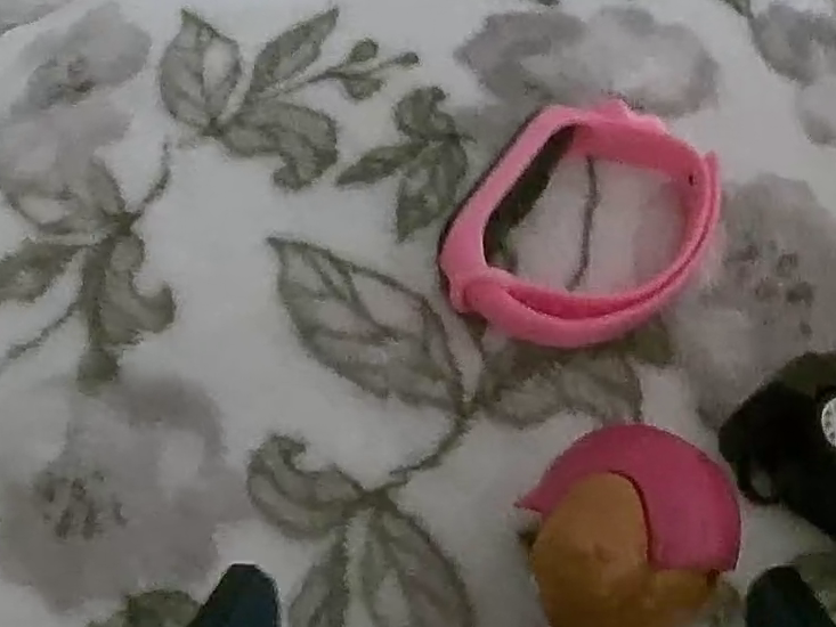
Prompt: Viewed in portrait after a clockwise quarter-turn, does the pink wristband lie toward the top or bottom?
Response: bottom

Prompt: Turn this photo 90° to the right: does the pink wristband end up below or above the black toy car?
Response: above

